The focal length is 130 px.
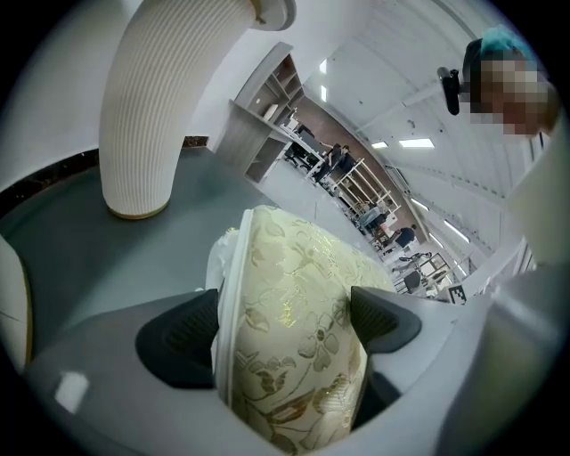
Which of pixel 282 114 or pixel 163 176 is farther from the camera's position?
pixel 282 114

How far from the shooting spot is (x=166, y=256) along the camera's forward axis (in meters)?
0.342

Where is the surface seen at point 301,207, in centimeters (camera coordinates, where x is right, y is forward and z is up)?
(27.0, 215.1, 30.4)

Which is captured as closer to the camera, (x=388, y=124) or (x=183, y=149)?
(x=183, y=149)

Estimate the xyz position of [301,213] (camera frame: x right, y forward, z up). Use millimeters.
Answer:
(250, 1997, 188)

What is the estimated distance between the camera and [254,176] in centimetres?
165.3

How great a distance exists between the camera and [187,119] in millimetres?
280

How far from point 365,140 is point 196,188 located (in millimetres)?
6065

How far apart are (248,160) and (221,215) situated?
0.620 m

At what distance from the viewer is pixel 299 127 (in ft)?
10.629

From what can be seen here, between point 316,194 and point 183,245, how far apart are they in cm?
329.6

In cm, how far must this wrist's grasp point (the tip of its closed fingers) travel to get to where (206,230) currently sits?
51.5

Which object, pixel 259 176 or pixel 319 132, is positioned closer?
pixel 259 176

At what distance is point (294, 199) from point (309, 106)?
466.9 centimetres

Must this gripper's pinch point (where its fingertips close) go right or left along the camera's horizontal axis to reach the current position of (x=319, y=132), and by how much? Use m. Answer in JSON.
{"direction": "right", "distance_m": 1.351}

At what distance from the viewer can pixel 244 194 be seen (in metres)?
0.844

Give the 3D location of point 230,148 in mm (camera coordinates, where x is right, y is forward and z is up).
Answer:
(-452, 984, 645)

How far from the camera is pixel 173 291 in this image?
0.299 metres

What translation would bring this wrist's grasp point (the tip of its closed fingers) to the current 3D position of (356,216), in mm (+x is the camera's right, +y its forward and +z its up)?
(2704, 4613, 391)

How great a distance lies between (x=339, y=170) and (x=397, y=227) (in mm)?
3946

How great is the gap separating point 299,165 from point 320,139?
5.553ft

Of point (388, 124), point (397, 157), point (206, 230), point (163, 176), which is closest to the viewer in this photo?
point (163, 176)

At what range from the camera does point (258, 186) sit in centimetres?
165.6

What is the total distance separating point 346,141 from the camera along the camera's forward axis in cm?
451.5

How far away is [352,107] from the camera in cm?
318.6

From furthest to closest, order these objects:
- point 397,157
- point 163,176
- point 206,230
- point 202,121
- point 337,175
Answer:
point 337,175 → point 397,157 → point 202,121 → point 206,230 → point 163,176
